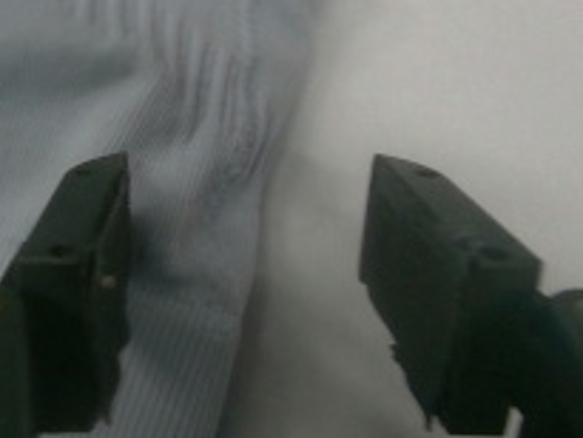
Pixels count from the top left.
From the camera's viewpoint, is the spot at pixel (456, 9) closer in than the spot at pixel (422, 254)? No.
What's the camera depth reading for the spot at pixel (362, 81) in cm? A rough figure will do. 15 centimeters.
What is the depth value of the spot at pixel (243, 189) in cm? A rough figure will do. 12 centimeters.
